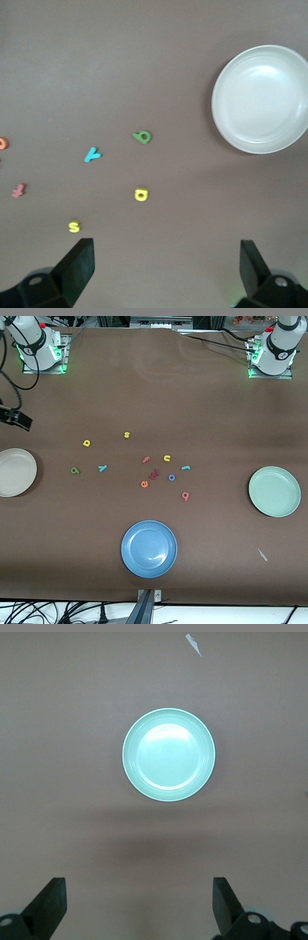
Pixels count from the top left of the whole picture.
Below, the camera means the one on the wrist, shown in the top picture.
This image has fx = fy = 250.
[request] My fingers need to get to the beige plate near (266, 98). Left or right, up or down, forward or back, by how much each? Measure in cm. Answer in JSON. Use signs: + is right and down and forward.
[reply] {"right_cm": 16.9, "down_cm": -13.0, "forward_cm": 33.0}
